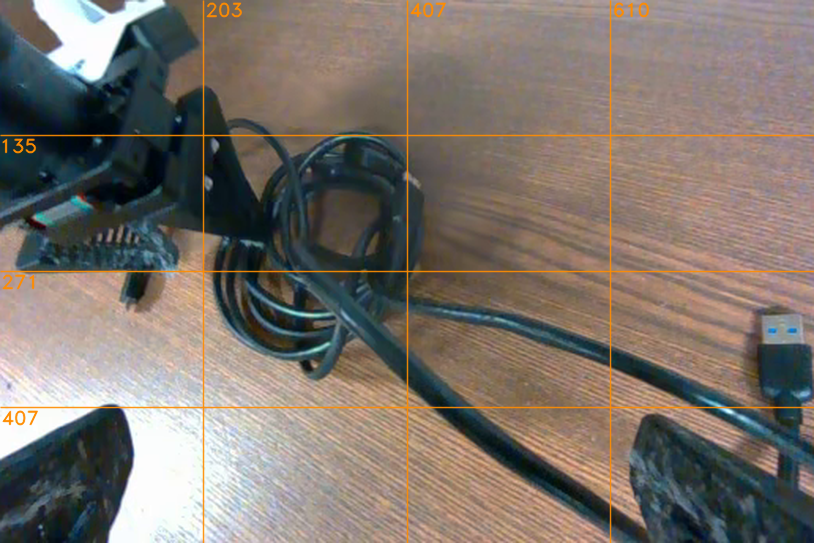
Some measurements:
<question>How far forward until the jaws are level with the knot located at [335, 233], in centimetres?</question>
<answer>19.7 centimetres</answer>
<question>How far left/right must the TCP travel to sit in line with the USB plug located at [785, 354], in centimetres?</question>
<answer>right by 14.5 centimetres</answer>
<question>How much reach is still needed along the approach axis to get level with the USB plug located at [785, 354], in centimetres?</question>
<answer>8.3 centimetres</answer>
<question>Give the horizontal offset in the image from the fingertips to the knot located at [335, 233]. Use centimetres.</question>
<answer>left by 3.0 centimetres</answer>
